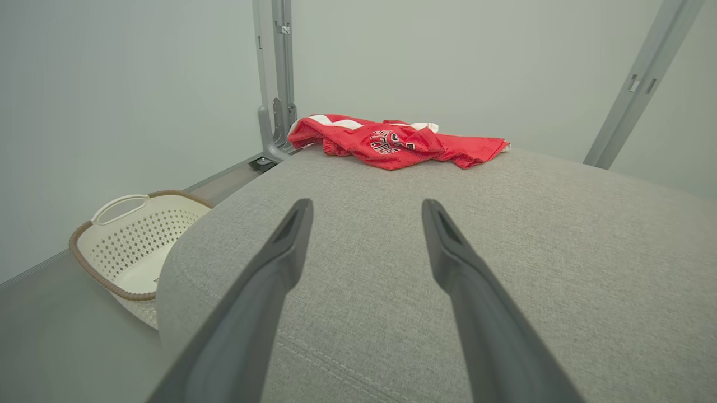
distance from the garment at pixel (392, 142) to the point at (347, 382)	292 millimetres
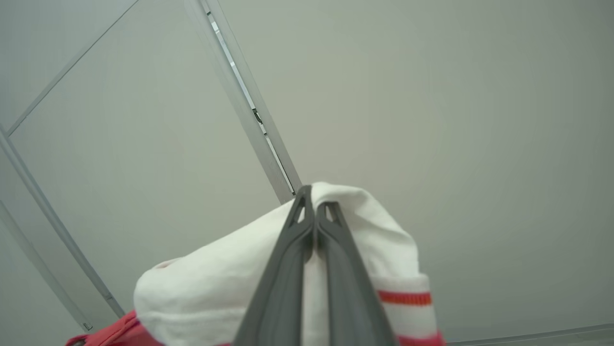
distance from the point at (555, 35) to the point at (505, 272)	511 millimetres
